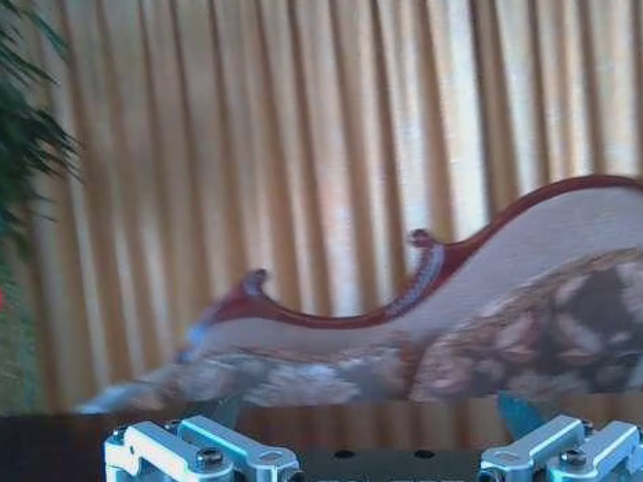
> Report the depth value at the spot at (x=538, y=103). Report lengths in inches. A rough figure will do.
about 85 inches
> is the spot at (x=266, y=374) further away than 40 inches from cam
yes
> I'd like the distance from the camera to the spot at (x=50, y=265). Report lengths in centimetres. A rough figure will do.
about 269 centimetres
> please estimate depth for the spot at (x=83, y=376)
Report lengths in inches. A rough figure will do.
about 105 inches
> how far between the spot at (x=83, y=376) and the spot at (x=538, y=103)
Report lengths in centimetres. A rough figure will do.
about 243 centimetres
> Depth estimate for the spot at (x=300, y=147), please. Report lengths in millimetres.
about 2370 millimetres
